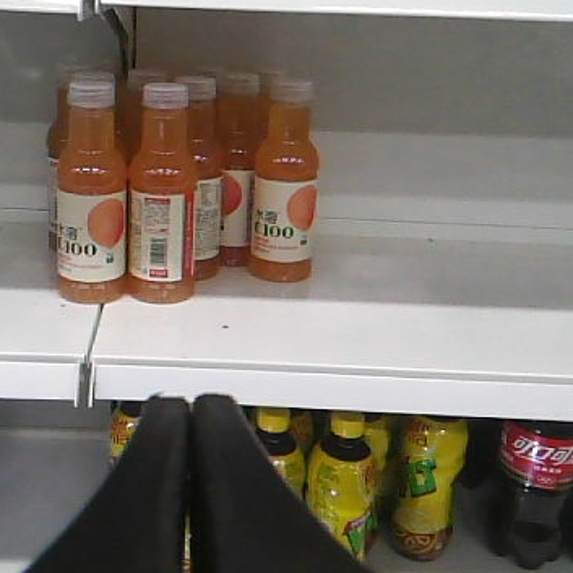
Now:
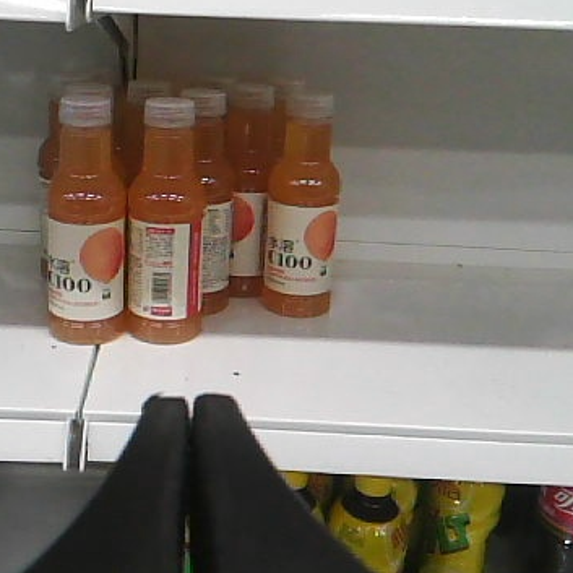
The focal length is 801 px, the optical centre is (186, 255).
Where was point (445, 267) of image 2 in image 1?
[417, 241]
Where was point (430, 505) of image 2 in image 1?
[402, 453]
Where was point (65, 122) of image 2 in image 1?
[73, 104]
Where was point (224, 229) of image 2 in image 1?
[215, 202]
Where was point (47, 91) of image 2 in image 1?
[56, 80]
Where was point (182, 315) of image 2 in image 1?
[177, 277]
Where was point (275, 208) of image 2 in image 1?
[260, 184]
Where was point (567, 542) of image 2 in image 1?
[525, 486]
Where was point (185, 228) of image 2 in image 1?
[180, 198]
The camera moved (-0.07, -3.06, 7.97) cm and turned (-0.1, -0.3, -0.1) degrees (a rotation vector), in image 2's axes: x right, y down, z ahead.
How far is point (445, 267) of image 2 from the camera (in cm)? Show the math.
Same point in image 1: (417, 241)
Lens distortion: small
Corrected for the turn = (417, 241) rotated by (0.1, 0.3, 0.1) degrees = (422, 240)
Disparity in y = 240 - 267 = -27 px
Pixels from centre = 240 - 255 = -15 px
Depth = (focal length × move down - pixels from centre × move ahead) / disparity = (801 × (-3.06) - (-15) × 7.97) / (-27) = (-2451.06 - (-119.55)) / (-27) = -2331.51 / (-27) = 86.4 cm
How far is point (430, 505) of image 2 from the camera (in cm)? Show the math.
Same point in image 1: (402, 453)
Lens distortion: small
Corrected for the turn = (402, 453) rotated by (0.1, 0.3, 0.1) degrees = (406, 452)
Disparity in y = 452 - 505 = -53 px
Pixels from centre = 452 - 255 = 197 px
Depth = (focal length × move down - pixels from centre × move ahead) / disparity = (801 × (-3.06) - 197 × 7.97) / (-53) = (-2451.06 - 1570.09) / (-53) = -4021.15 / (-53) = 75.9 cm
